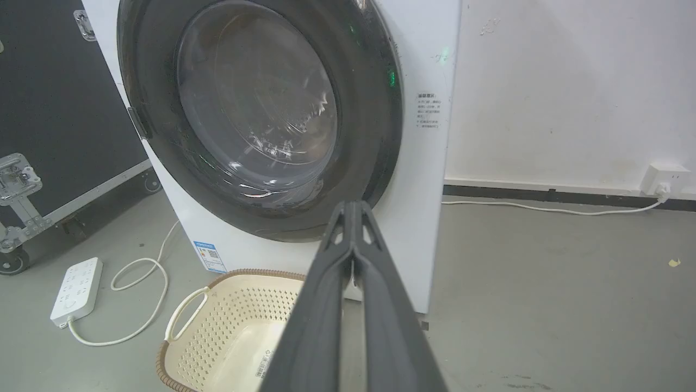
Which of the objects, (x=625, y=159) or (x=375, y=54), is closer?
(x=375, y=54)

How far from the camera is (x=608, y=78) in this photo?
694 millimetres

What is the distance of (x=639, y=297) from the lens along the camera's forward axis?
58.1cm

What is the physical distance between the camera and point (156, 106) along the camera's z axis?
46.8 centimetres

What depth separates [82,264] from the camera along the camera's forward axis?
84.6cm

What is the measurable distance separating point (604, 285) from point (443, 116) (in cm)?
66.0

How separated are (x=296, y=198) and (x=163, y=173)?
34.2 centimetres

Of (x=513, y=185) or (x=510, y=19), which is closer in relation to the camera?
(x=510, y=19)

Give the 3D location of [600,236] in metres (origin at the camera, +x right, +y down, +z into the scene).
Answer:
(0.755, 0.126, 0.755)

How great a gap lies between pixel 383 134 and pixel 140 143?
1.26 m

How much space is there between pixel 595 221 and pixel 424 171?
79.9 cm

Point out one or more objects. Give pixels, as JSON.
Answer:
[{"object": "wall socket", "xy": [663, 177]}]

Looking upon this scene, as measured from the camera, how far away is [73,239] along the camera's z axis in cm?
98.6

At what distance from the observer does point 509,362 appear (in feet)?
1.68

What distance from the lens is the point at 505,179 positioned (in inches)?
36.25

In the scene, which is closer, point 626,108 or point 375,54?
point 375,54

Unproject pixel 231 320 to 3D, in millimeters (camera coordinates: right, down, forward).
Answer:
(-259, 289, 599)

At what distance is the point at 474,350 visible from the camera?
1.768 ft
